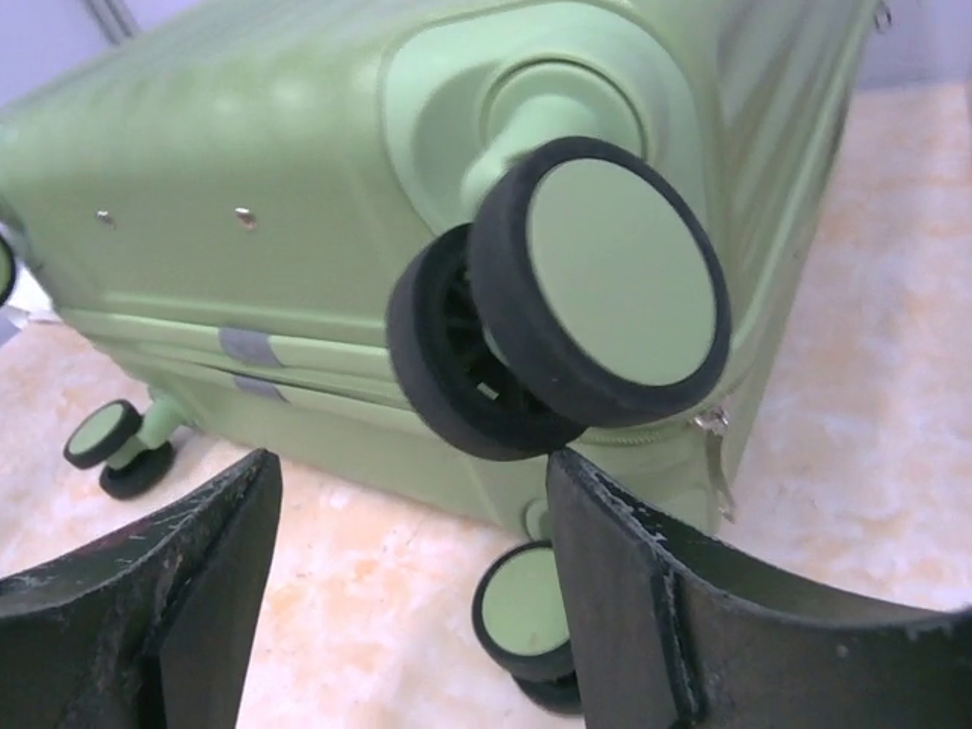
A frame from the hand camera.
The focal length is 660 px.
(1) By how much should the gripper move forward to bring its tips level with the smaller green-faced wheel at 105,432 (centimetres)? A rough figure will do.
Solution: 17 centimetres in the pointing direction.
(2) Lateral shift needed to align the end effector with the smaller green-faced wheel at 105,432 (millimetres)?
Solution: Looks like 213 millimetres to the left.
